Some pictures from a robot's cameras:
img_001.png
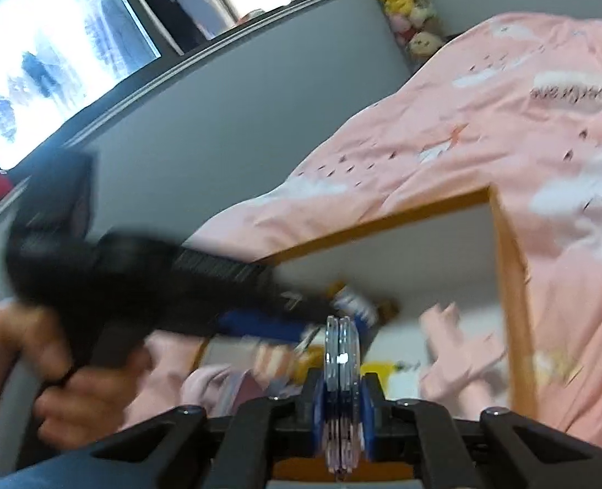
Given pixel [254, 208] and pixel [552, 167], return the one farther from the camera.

pixel [254, 208]

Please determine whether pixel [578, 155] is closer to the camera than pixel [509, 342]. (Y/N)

N.

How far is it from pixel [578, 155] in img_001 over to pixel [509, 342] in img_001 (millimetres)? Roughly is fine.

293

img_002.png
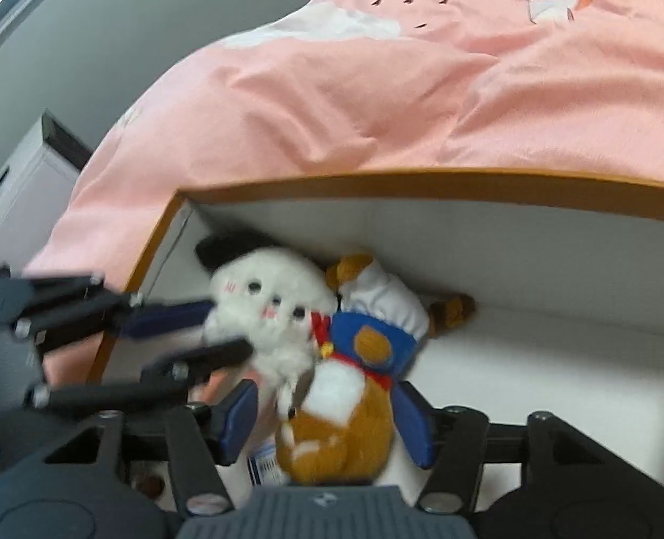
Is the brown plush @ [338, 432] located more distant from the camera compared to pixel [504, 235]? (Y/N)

Y.

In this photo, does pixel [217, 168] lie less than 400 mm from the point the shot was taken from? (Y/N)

Y.

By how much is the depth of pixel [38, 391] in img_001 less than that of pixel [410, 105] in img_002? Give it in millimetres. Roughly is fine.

96

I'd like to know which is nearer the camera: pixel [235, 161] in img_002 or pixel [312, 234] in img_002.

pixel [312, 234] in img_002

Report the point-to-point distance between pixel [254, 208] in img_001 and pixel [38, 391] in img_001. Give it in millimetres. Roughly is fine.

467

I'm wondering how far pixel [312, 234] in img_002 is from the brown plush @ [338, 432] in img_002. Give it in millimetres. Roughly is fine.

95

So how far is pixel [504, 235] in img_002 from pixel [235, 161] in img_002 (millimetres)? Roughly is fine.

182

